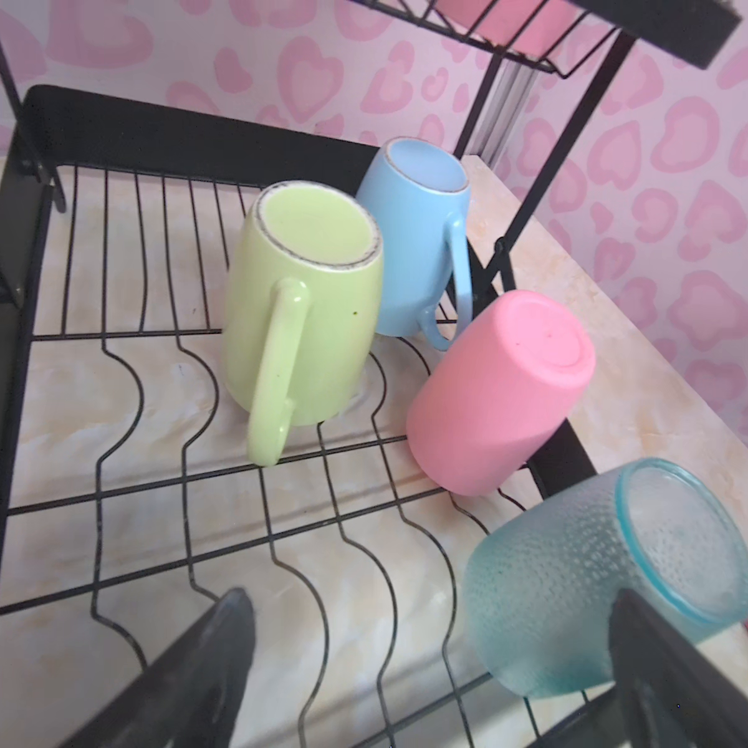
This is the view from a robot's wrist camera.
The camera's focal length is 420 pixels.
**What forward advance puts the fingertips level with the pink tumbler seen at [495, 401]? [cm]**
11.7 centimeters

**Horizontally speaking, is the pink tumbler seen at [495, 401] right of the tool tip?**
Yep

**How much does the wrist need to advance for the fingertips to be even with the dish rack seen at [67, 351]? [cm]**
14.5 centimeters

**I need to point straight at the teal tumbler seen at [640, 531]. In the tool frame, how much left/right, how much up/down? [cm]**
Right 7.5 centimeters, down 2.6 centimeters

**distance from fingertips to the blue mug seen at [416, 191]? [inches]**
8.2 inches

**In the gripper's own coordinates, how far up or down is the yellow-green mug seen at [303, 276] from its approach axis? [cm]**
Up 4.3 centimeters

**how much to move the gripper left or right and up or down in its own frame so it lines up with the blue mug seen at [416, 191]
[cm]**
Left 0.8 centimeters, up 6.7 centimeters

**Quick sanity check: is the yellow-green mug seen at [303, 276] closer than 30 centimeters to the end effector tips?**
Yep

